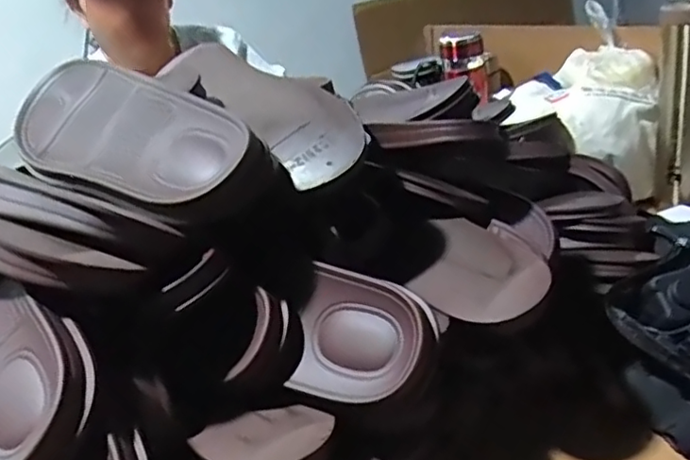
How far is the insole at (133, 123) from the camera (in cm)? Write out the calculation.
Edge pixels: (25, 98), (240, 164)
Real size ≈ 15.9 cm
Size in pixels = √((240 - 25)² + (164 - 98)²) = 225 px
Focal length ≈ 610 px
Distance from the camera = focal length · real size / size in pixels = 610 · 15.9 / 225 = 43.1 cm
